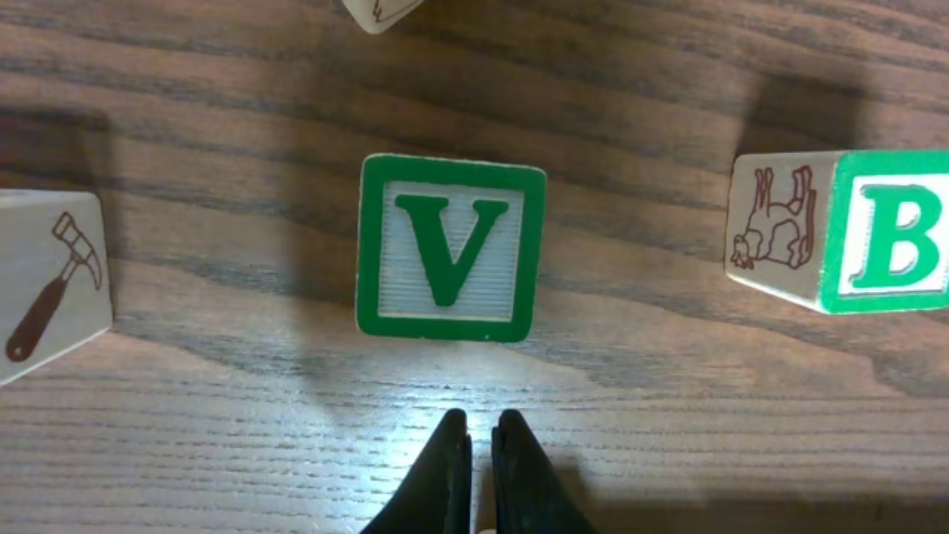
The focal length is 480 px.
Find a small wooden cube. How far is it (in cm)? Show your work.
Location: (838, 214)
Endpoints: (837, 153), (837, 313)
Size in the image = 313 - 153 = 160 px
Actual size: about 3.0 cm
Distance from the camera = focal length * actual size / size in the image = 480 * 3.0 / 160 = 9.0 cm
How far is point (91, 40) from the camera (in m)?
0.093
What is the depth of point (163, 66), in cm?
9.5
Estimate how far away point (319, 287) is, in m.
0.108
